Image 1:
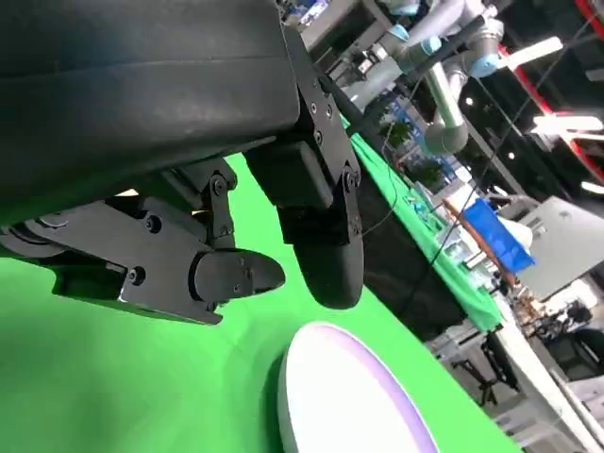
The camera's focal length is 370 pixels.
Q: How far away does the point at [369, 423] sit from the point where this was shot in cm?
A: 31.8 centimeters
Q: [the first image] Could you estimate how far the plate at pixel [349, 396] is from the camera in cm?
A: 32.3 centimeters
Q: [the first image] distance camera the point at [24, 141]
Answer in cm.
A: 5.0 centimeters
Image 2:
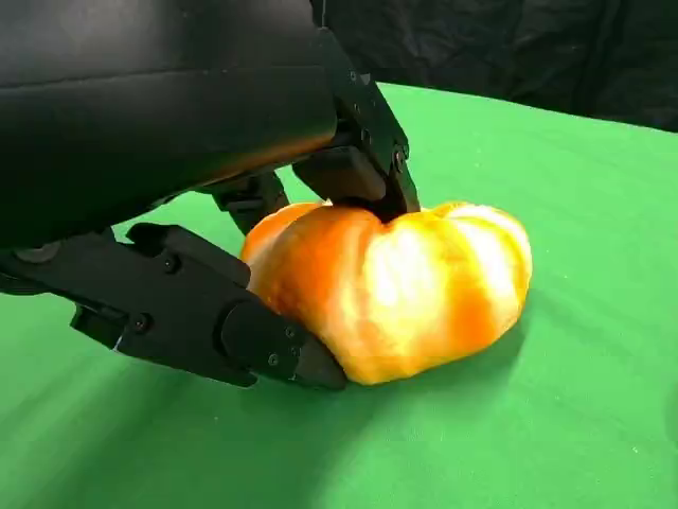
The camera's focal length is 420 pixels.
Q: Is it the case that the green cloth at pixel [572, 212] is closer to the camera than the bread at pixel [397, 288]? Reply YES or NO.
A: NO
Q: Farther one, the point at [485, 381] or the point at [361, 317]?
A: The point at [485, 381]
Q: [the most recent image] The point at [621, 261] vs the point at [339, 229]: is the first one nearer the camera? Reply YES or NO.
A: NO
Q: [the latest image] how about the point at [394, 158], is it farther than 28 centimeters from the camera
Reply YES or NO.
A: NO
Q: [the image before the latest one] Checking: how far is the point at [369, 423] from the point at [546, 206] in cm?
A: 162.2 centimeters
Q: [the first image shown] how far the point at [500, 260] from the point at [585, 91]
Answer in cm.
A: 499.3 centimeters
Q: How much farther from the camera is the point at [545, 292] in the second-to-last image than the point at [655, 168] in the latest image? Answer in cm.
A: 98.3 centimeters
